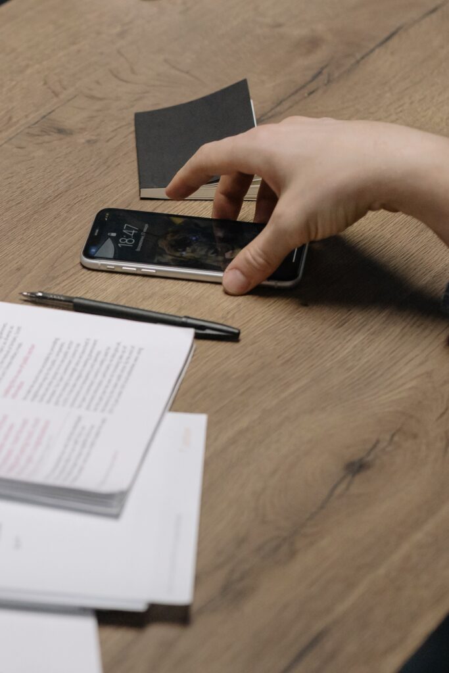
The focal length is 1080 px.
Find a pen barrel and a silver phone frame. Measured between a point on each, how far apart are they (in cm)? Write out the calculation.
Pen barrel: pixel (123, 311), depth ≈ 68.7 cm
Silver phone frame: pixel (181, 271), depth ≈ 70.9 cm
Difference across the image ≈ 4.5 cm
Depth difference = 70.9 - 68.7 = 2.2 cm
Distance = sqrt(difference across the image^2 + depth difference^2) = sqrt(4.5^2 + 2.2^2) = 5.0 cm
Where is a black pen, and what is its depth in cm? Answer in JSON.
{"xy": [135, 314], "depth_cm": 68.7}
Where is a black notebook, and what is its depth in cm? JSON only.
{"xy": [189, 136], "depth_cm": 80.3}
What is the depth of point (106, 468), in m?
0.607
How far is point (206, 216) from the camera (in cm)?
75.7
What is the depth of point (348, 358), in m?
0.671
